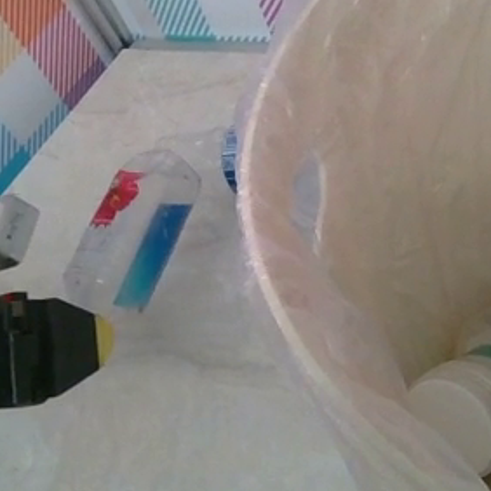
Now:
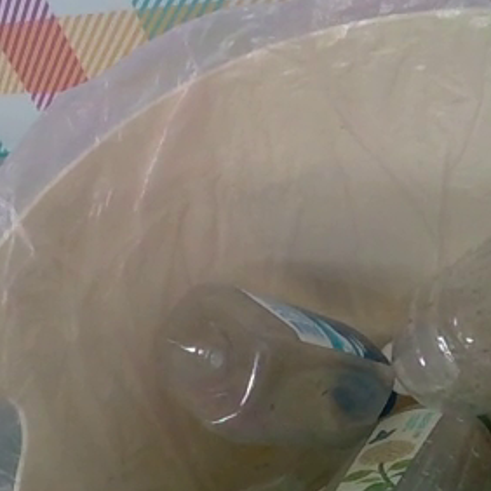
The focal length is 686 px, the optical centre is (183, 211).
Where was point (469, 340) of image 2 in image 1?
out of view
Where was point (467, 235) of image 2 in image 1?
out of view
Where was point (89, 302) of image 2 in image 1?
[389, 77]
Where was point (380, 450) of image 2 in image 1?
out of view
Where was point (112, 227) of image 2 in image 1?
out of view
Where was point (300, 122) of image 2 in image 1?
out of view
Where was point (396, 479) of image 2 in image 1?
out of view
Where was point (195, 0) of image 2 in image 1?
out of view
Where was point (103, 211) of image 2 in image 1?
out of view
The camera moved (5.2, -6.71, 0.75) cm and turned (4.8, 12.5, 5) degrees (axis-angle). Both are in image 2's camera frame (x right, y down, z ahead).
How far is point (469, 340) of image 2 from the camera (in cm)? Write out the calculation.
Match in image 1: out of view, so can't triangulate
Estimated depth ≈ 25.5 cm
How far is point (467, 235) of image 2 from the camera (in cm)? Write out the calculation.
Match in image 1: out of view, so can't triangulate
Estimated depth ≈ 29.6 cm
